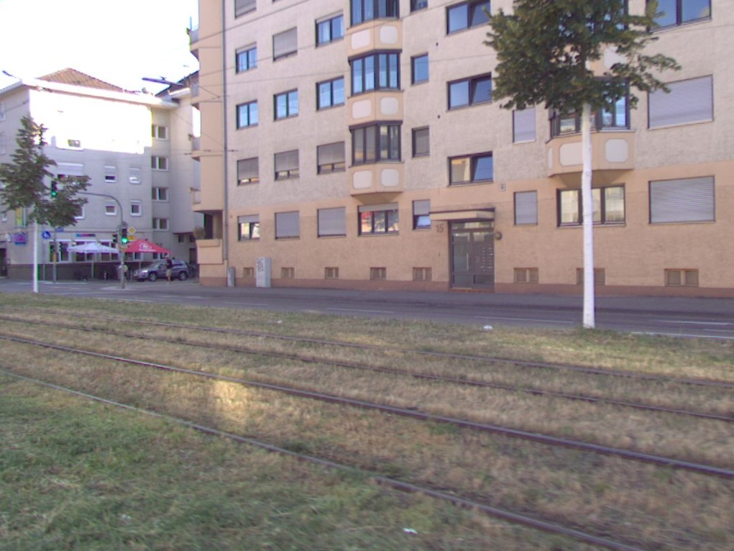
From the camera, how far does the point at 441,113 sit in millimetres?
26577

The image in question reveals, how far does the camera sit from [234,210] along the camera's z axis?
37.2 metres

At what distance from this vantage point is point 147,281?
2188 inches

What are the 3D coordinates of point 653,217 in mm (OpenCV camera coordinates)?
(8447, -1663, 20505)

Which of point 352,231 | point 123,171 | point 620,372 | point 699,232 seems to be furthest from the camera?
point 123,171

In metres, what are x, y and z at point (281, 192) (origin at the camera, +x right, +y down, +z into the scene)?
(-3.99, -3.81, 34.17)

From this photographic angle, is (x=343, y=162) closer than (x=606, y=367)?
No

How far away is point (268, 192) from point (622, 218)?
18389mm

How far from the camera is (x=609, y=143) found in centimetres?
2088

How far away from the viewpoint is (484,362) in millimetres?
10072

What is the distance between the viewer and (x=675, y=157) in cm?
1993

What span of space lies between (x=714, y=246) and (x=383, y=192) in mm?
12932

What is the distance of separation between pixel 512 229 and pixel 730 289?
24.7 ft

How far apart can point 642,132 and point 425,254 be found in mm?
9537

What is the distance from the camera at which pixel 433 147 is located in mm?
26915

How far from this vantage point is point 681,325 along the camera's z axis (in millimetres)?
16974

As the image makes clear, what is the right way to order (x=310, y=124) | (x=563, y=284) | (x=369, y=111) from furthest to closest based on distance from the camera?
(x=310, y=124)
(x=369, y=111)
(x=563, y=284)

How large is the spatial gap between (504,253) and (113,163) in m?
46.2

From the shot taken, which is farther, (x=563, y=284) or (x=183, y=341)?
(x=563, y=284)

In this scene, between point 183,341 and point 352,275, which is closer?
point 183,341

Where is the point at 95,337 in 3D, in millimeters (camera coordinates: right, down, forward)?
(-5605, 1237, 15496)

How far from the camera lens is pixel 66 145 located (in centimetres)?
5927

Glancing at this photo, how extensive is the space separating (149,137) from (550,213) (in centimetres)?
4880
